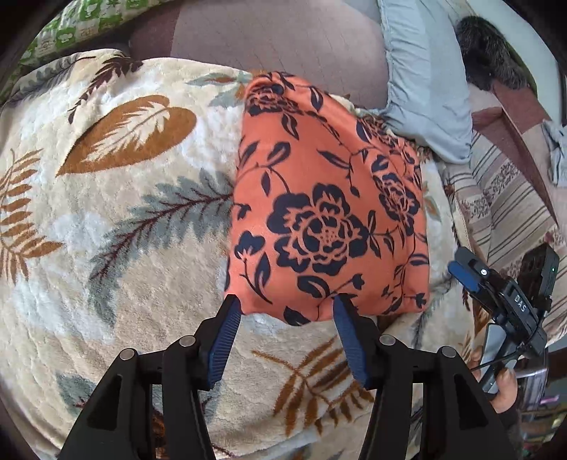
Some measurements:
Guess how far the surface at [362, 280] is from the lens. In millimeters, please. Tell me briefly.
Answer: Maybe 166 millimeters.
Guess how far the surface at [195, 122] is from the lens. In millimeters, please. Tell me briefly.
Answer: Maybe 213 millimeters.
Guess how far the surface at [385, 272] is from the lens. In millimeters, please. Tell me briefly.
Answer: Maybe 179 millimeters.
